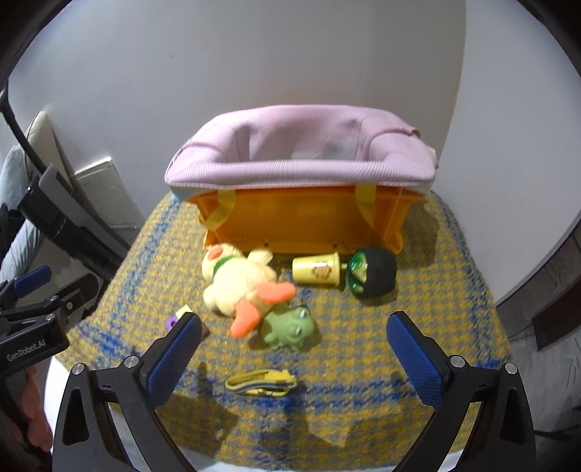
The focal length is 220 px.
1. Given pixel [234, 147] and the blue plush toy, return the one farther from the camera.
not found
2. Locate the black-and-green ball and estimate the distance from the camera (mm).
[374, 272], 220 millimeters
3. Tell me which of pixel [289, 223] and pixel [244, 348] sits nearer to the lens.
pixel [244, 348]
